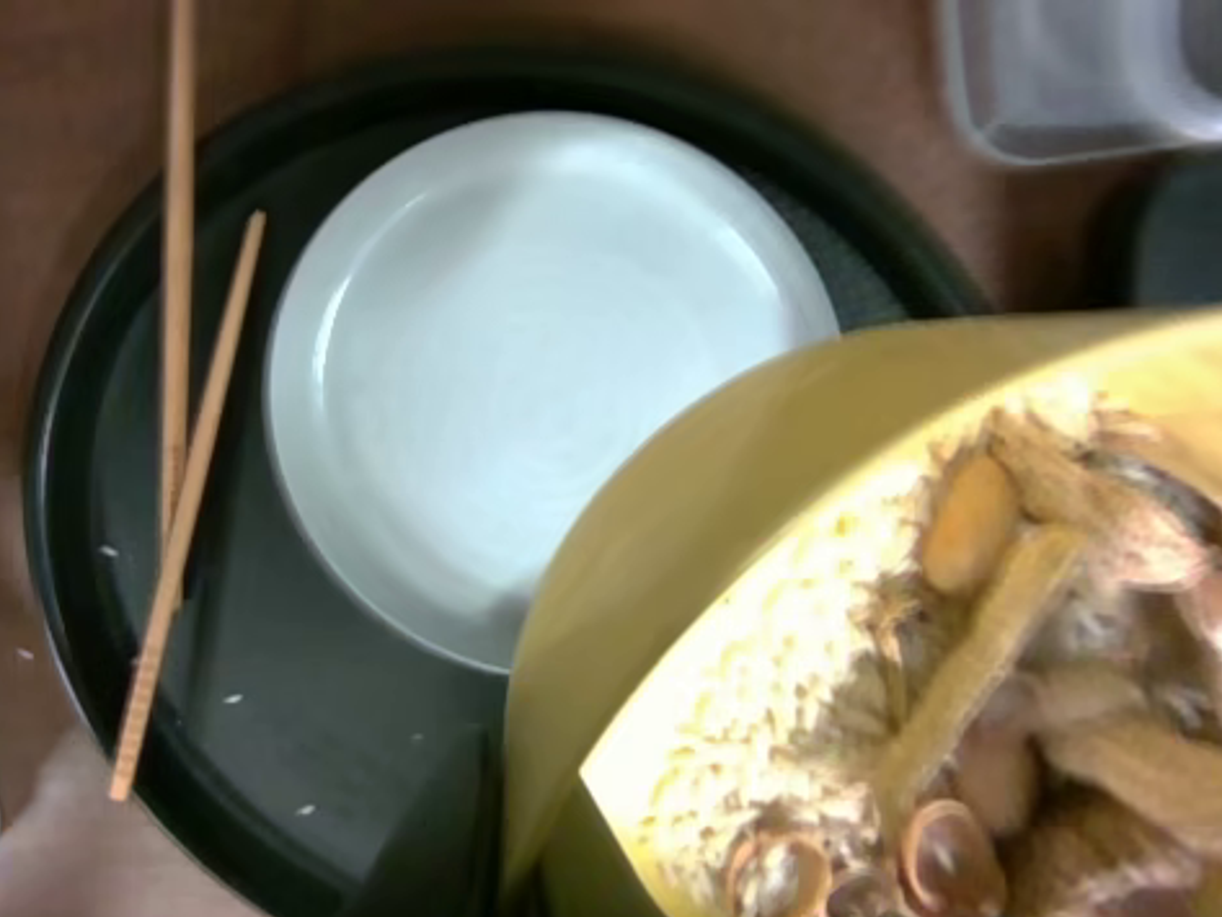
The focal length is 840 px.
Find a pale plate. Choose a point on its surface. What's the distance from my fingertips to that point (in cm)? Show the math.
Where the fingertips would meet: at (500, 771), depth ≈ 9.5 cm
Pale plate: at (551, 275), depth ≈ 27.8 cm
Ahead = object depth - fingertip depth = 27.8 - 9.5 = 18.3 cm
Right of the fingertips ≈ 1.7 cm
Down from the fingertips ≈ -9.7 cm
Total distance = √(ahead² + right² + down²) = √(18.3² + 1.7² + (-9.7)²) = 20.8 cm
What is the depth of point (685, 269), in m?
0.27
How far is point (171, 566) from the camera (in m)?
0.32
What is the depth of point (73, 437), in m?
0.31
